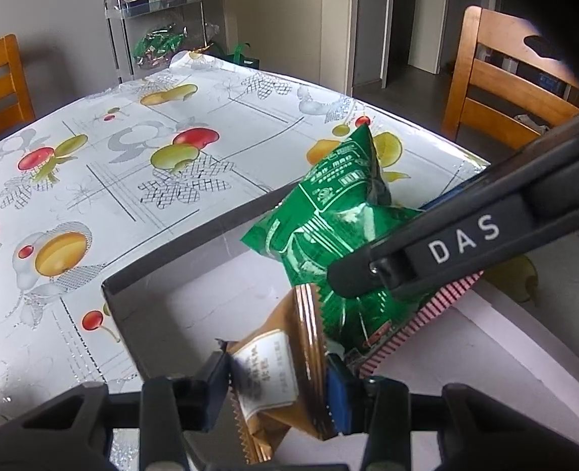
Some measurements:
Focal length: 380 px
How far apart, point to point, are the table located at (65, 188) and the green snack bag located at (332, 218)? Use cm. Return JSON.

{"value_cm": 32.8}

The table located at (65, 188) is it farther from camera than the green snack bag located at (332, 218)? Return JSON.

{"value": true}

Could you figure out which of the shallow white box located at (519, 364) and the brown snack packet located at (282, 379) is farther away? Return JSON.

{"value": "shallow white box"}

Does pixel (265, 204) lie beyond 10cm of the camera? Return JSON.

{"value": true}

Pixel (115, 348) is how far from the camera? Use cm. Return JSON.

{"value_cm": 22.0}

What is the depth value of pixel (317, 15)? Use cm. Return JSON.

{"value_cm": 209.8}

